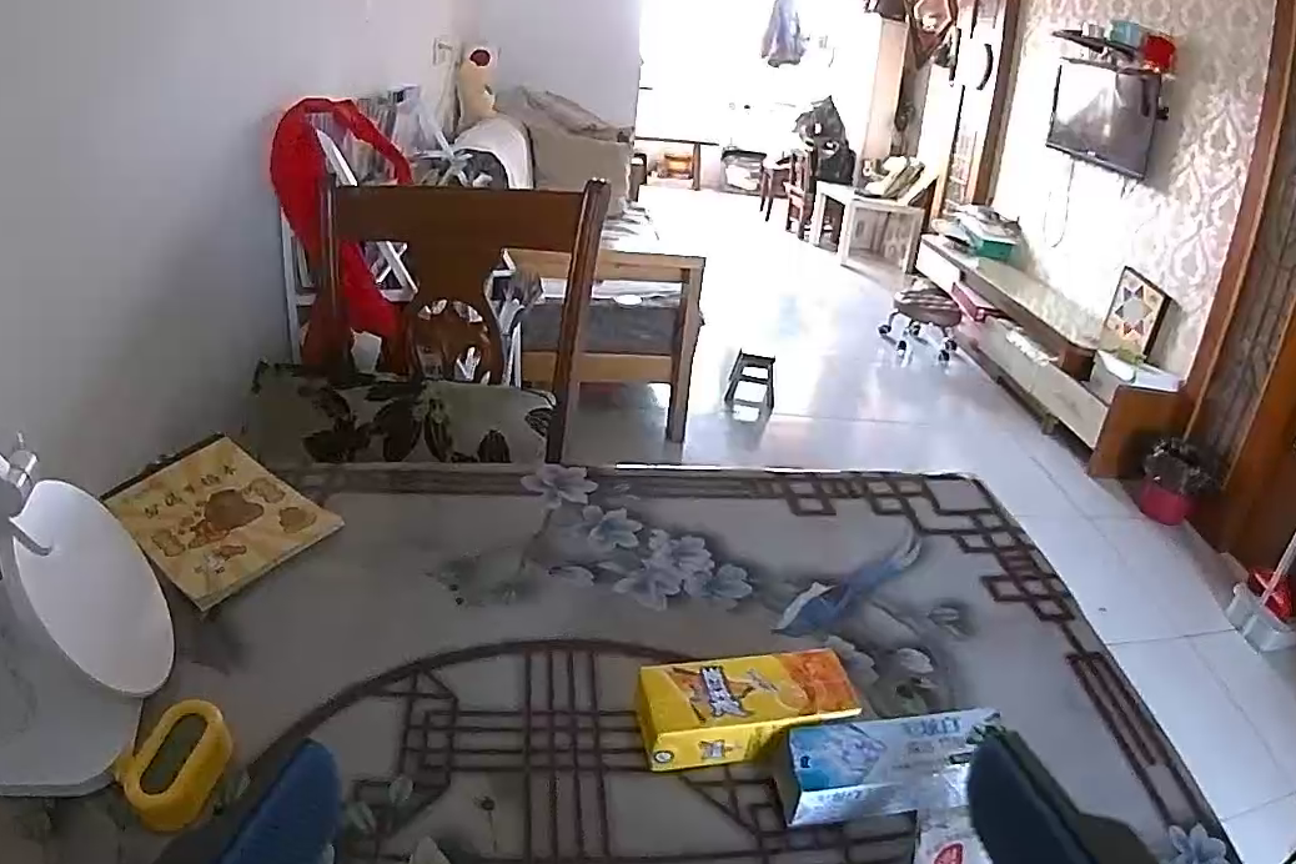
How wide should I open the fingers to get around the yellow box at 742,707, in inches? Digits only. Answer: 2.6
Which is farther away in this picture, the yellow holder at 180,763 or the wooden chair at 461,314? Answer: wooden chair
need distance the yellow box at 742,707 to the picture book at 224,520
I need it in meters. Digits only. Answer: 0.471
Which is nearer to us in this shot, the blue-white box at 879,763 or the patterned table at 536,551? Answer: blue-white box
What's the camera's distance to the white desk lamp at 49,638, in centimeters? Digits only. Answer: 33.7
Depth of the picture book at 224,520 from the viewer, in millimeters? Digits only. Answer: 601
